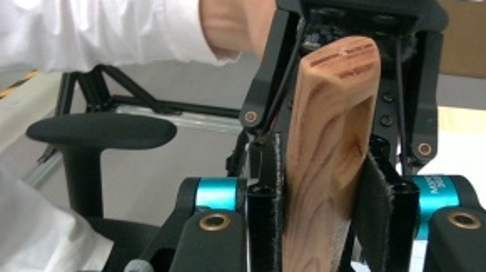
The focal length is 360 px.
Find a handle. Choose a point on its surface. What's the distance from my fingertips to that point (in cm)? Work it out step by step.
Where the fingertips would meet: at (307, 170), depth ~ 11.2 cm
Handle: at (329, 141), depth ~ 8.2 cm
Ahead = object depth - fingertip depth = 8.2 - 11.2 = -3.0 cm
Right of the fingertips ~ 0.3 cm
Down from the fingertips ~ -0.8 cm
Straight-line distance = sqrt(ahead**2 + right**2 + down**2) = sqrt((-3.0)**2 + 0.3**2 + (-0.8)**2) = 3.1 cm
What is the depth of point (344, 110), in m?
0.079
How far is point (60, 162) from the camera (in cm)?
141.7
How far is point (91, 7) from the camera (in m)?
0.329
